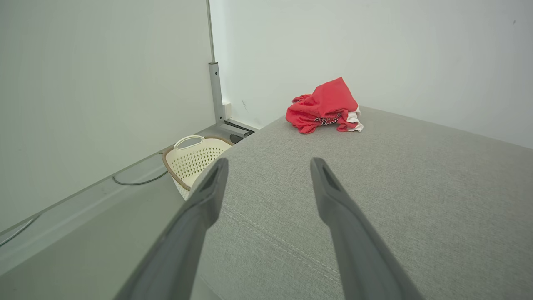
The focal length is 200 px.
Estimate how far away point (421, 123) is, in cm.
44.5
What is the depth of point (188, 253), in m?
0.064
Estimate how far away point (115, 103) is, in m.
0.633
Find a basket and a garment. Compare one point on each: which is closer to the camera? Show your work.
Basket: at (196, 160), depth: about 80.9 cm
Garment: at (324, 106), depth: about 39.7 cm
Compare the depths: 39.7 < 80.9
Closer to the camera: garment
